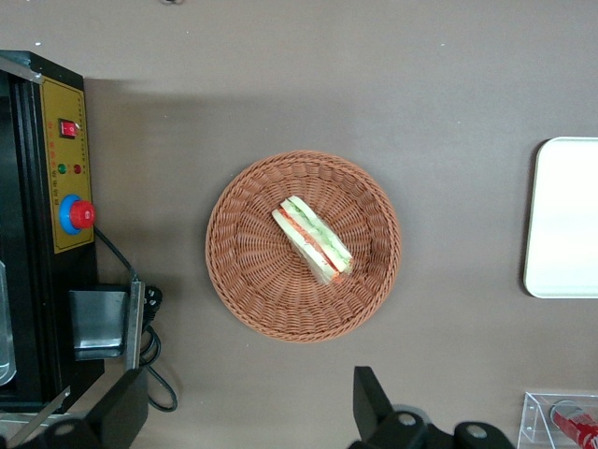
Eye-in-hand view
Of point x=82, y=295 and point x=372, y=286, point x=372, y=286 is lower.
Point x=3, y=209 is 13.8cm above the table.
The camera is 58.7cm above the table.
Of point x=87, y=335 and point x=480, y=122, point x=480, y=122 is lower.
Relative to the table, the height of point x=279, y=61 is 0.0cm.
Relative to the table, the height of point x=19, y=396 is 13.9cm.
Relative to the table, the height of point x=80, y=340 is 7.0cm.
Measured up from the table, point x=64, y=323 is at 9.6cm.
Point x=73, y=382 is 9.3cm above the table.
